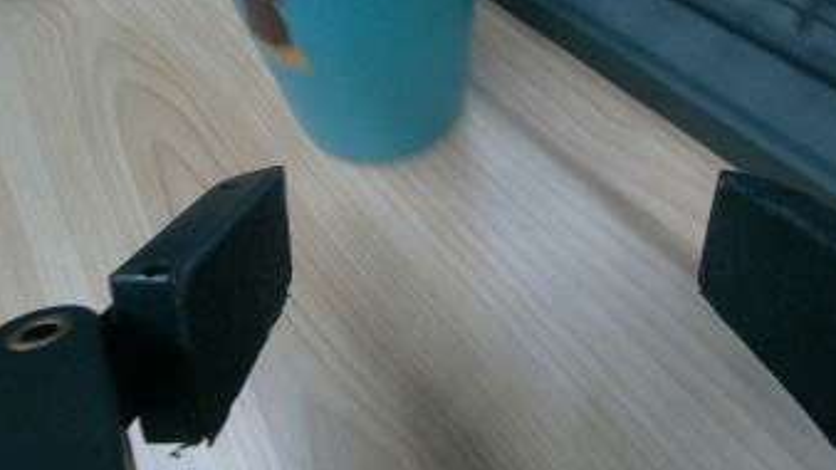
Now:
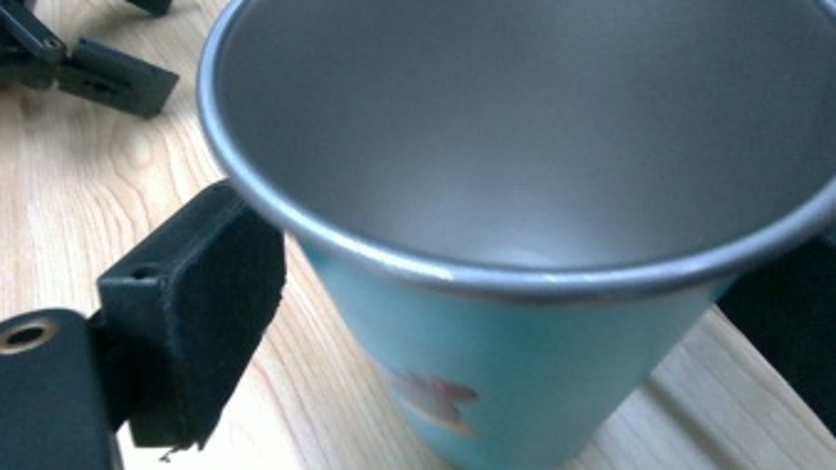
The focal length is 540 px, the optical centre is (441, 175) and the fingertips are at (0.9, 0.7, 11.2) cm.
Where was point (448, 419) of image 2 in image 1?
[282, 41]
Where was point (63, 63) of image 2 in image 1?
out of view
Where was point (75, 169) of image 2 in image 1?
out of view
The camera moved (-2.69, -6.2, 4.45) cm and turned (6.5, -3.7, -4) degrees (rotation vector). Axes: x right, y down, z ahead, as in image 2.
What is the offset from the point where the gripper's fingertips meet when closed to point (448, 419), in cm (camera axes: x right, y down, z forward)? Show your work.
In image 1: (282, 41)
Lens distortion: small
Without the rotation = (282, 41) rotated by (-6.5, 3.7, 4) degrees = (329, 97)
Disparity in y = 97 - 419 = -322 px
Pixels from centre = 97 - 175 = -78 px
Depth = (focal length * move down - pixels from centre * move ahead) / disparity = (540 * (-6.2) - (-78) * 4.45) / (-322) = (-3348 - (-347.1)) / (-322) = -3000.9 / (-322) = 9.3 cm
Right of the camera = (x - centre x) * depth / focal length = (448 - 441) * 9.3 / 540 = 0.1 cm
Down from the camera = (y - centre y) * depth / focal length = (419 - 175) * 9.3 / 540 = 4.2 cm
Offset = (right, down, depth) - fingertips = (0.1, 4.2, 9.3) - (0.9, 0.7, 11.2) = (-0.8, 3.5, -1.9) cm
If I closed now, would that point be between the fingertips? no
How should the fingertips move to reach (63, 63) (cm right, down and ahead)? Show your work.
In image 1: out of view, so can't triangulate
Estimated depth: about 20.5 cm
Right of the camera: about -14.5 cm
Down from the camera: about -4.3 cm
Offset = (right, down, depth) - fingertips = (-14.5, -4.3, 20.5) - (0.9, 0.7, 11.2) = (-15.4, -5.0, 9.3) cm
If I closed now, would that point be between the fingertips? no
